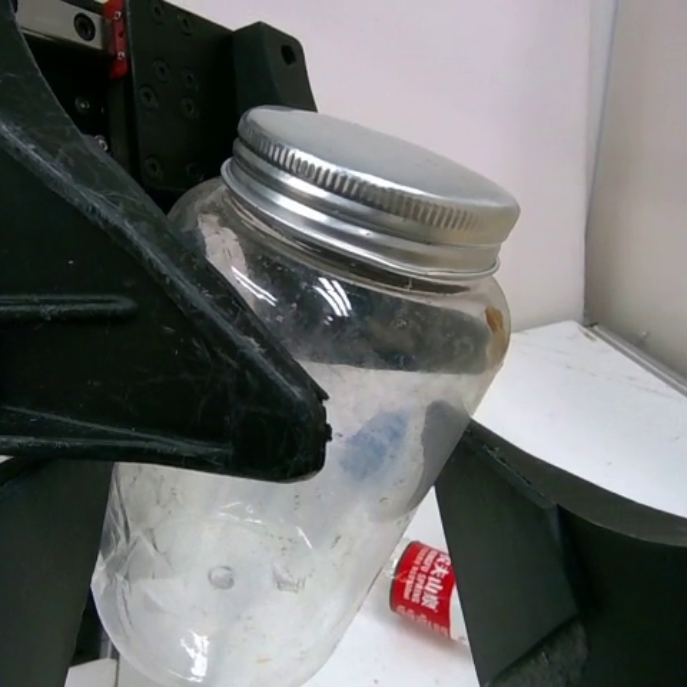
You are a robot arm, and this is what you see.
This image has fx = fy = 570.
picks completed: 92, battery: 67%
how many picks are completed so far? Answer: 92 picks
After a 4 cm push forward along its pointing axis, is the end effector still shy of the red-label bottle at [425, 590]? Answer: Yes
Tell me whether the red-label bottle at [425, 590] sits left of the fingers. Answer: No
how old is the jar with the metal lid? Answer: Can't tell the jar's age from a photo.
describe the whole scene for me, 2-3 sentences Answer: A clear, empty-looking jar with a silver screw lid sits tilted in view among the black gripper fingers. Behind it is a white surface with a bottle with a red label lying on it. Plain pale walls fill the background.
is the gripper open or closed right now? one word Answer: Open
